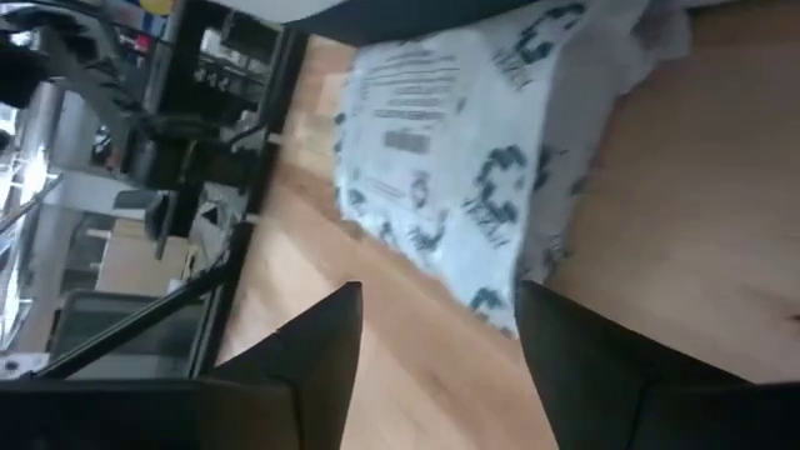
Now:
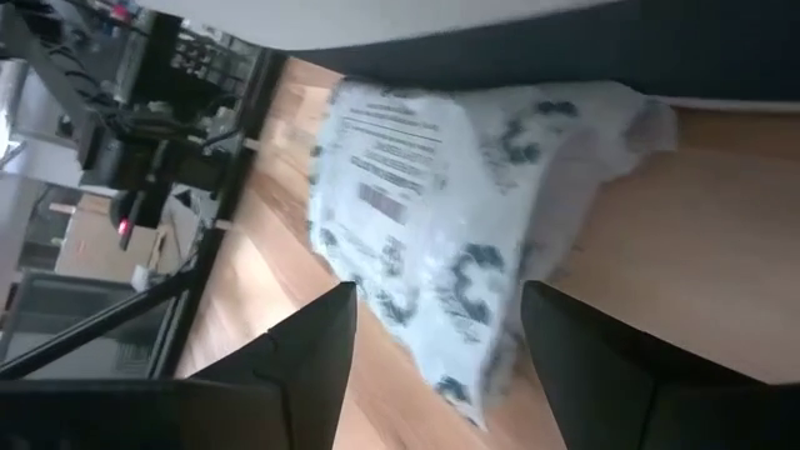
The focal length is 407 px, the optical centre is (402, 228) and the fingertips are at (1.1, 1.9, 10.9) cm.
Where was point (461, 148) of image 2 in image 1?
[478, 66]
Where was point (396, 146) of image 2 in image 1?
[416, 86]
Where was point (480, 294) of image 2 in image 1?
[506, 195]
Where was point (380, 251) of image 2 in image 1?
[407, 188]
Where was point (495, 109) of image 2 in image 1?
[509, 25]
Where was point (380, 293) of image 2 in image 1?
[409, 229]
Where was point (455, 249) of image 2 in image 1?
[479, 160]
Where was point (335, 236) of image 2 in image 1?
[363, 193]
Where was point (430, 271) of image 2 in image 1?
[456, 189]
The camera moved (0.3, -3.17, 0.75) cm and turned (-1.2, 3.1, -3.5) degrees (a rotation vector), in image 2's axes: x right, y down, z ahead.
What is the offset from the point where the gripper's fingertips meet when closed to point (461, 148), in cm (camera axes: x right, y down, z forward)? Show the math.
Match in image 1: (478, 66)
Lens distortion: small
With the camera's turn undone = (478, 66) rotated by (1.2, -3.1, 3.5) degrees = (466, 62)
Disparity in y = 62 - 148 = -86 px
Pixels from centre = 62 - 228 = -166 px
Depth = (focal length × move down - pixels from centre × move ahead) / disparity = (407 × (-3.17) - (-166) × 0.75) / (-86) = (-1290.19 - (-124.5)) / (-86) = -1165.69 / (-86) = 13.6 cm
Right of the camera = (x - centre x) × depth / focal length = (461 - 402) × 13.6 / 407 = 2.0 cm
Down from the camera = (y - centre y) × depth / focal length = (148 - 228) × 13.6 / 407 = -2.7 cm
Offset = (right, down, depth) - fingertips = (2.0, -2.7, 13.6) - (1.1, 1.9, 10.9) = (0.9, -4.6, 2.7) cm
Between the fingers? no
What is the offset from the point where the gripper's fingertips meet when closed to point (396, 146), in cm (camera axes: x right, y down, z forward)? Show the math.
Match in image 1: (416, 86)
Lens distortion: small
With the camera's turn undone = (416, 86) rotated by (1.2, -3.1, 3.5) degrees = (403, 77)
Disparity in y = 77 - 146 = -69 px
Pixels from centre = 77 - 228 = -151 px
Depth = (focal length × move down - pixels from centre × move ahead) / disparity = (407 × (-3.17) - (-151) × 0.75) / (-69) = (-1290.19 - (-113.25)) / (-69) = -1176.94 / (-69) = 17.1 cm
Right of the camera = (x - centre x) × depth / focal length = (396 - 402) × 17.1 / 407 = -0.3 cm
Down from the camera = (y - centre y) × depth / focal length = (146 - 228) × 17.1 / 407 = -3.4 cm
Offset = (right, down, depth) - fingertips = (-0.3, -3.4, 17.1) - (1.1, 1.9, 10.9) = (-1.4, -5.3, 6.2) cm
Between the fingers? no
